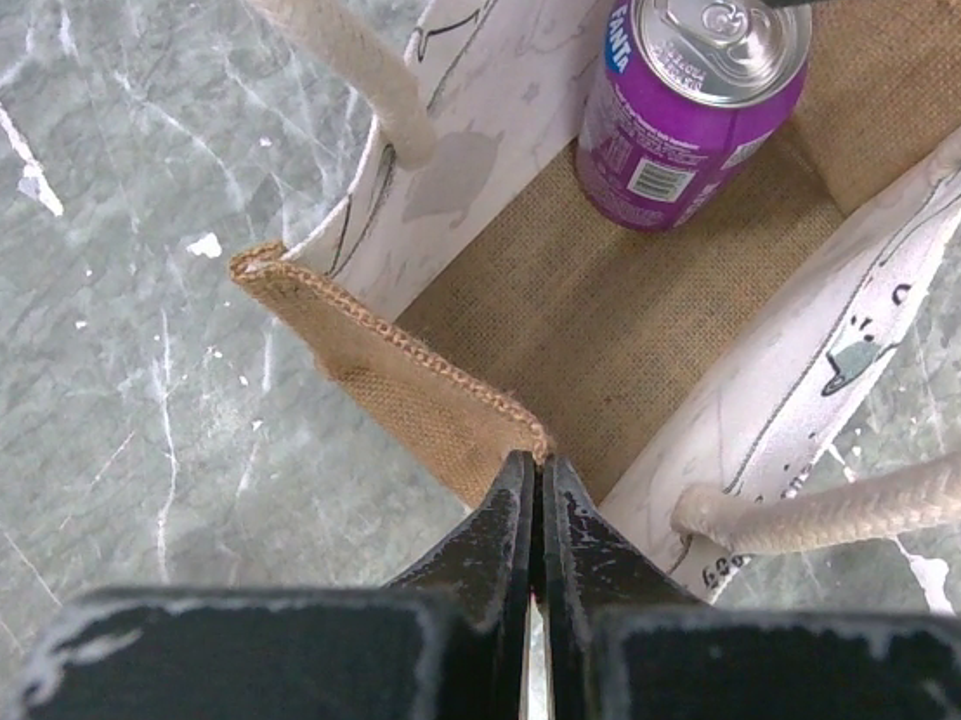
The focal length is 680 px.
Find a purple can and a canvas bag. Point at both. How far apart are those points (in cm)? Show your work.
Purple can: pixel (706, 65), depth ≈ 19.7 cm
Canvas bag: pixel (547, 321), depth ≈ 29.8 cm
Gap in the image plane ≈ 8.0 cm
Depth gap = 29.8 - 19.7 = 10.1 cm
Distance = √(gap in the image plane² + depth gap²) = √(8.0² + 10.1²) = 12.9 cm
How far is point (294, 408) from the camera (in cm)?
29.4
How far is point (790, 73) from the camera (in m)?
0.196
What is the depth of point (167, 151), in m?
0.299
